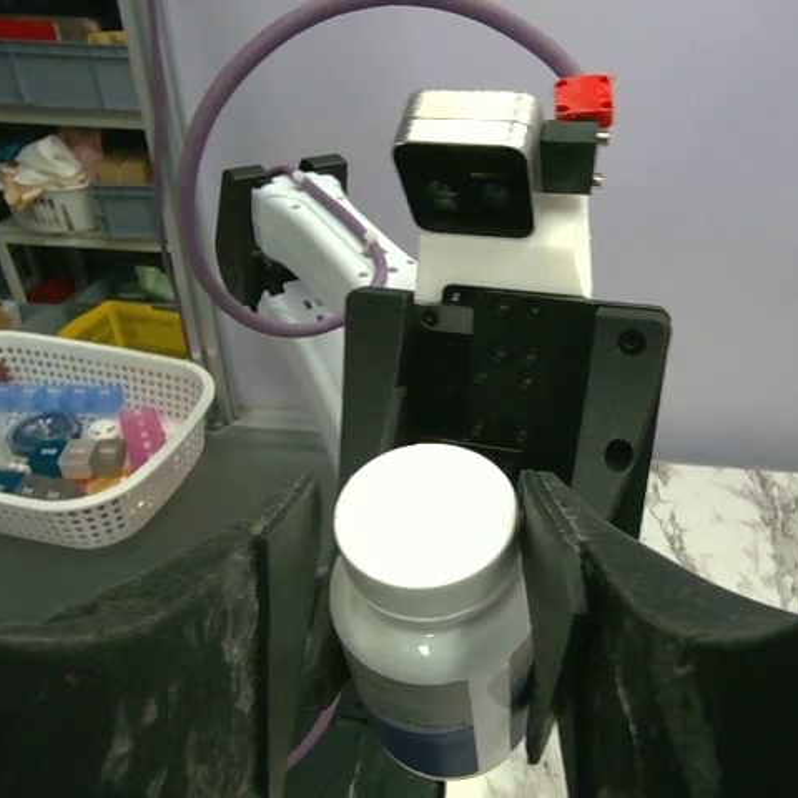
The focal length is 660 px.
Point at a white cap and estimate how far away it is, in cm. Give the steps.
Pixel: (426, 514)
Opposite edges: (336, 532), (512, 532)
Span in pixels = 512 - 336 = 176 px
Real span: about 3.6 cm
Distance from the camera = focal length * real span / span in pixels = 660 * 3.6 / 176 = 13.5 cm
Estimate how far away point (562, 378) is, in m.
0.21
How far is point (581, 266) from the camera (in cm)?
21.2
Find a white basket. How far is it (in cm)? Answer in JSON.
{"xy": [172, 386], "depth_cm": 73.6}
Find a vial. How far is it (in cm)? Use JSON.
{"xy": [426, 589], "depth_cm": 12.3}
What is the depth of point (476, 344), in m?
0.21
